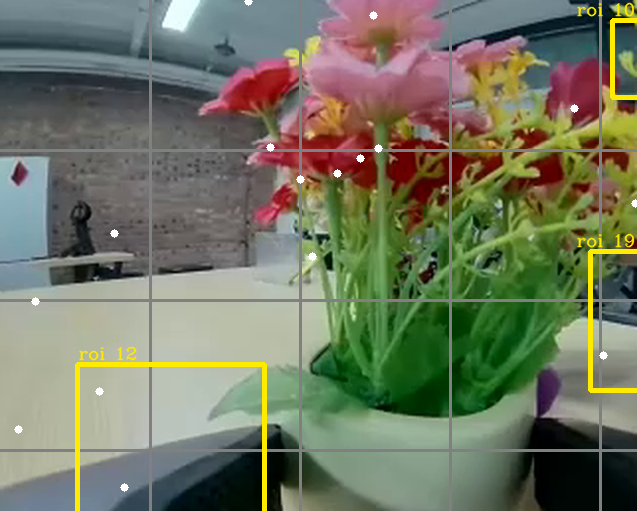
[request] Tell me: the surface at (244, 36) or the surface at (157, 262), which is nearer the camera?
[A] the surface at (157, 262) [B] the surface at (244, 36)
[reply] B
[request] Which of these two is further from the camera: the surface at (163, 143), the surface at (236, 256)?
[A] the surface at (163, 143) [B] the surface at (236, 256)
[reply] B
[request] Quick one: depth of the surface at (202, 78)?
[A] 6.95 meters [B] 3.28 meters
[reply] B
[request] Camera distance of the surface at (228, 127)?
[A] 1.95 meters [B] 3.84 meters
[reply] B
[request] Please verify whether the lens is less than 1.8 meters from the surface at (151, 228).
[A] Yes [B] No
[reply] B
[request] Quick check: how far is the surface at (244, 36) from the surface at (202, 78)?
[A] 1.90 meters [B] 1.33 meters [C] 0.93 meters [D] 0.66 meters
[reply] D
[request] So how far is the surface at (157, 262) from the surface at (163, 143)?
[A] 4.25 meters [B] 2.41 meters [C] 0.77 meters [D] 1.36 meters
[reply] D
